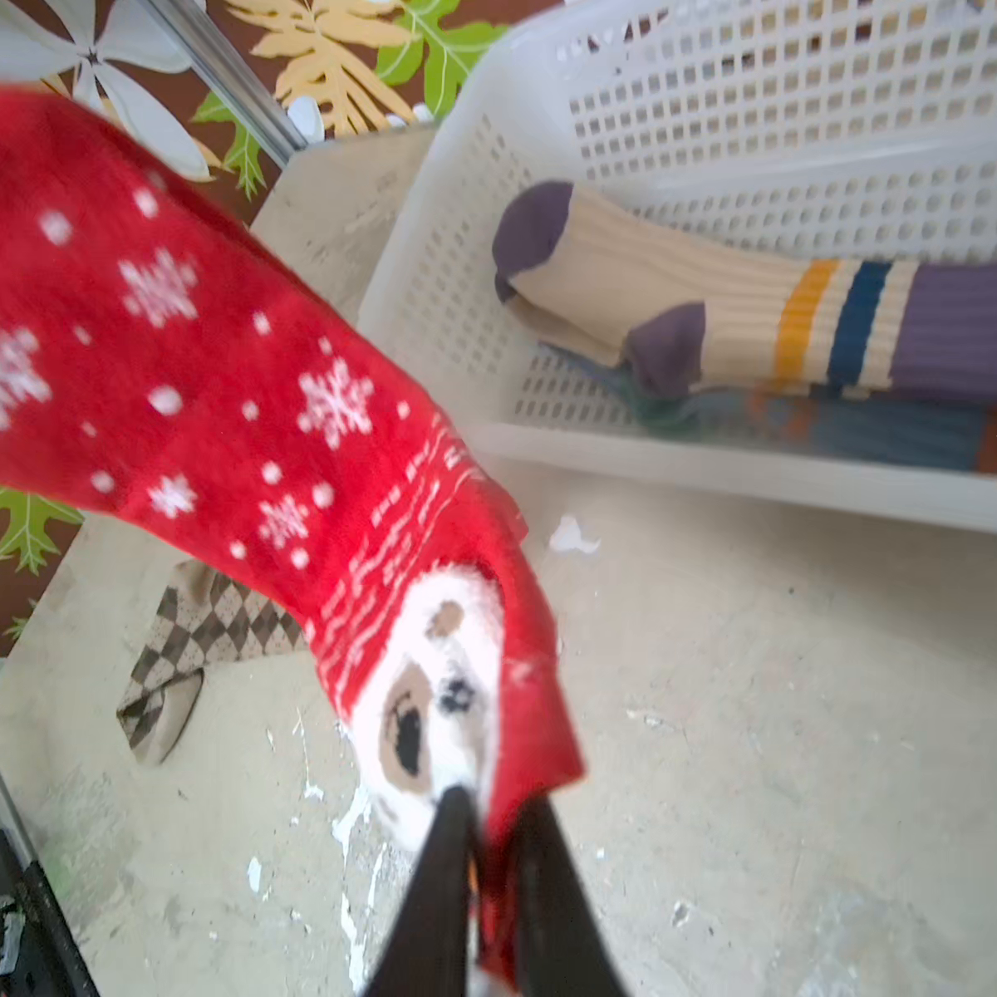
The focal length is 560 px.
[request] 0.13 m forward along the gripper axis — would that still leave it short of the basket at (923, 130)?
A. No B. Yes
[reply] B.
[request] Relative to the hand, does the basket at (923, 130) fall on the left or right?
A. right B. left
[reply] A.
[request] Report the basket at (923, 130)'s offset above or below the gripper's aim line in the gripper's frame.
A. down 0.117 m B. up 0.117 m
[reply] B.
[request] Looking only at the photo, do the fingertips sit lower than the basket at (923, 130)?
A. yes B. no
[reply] A.
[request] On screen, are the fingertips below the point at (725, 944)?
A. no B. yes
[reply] A.
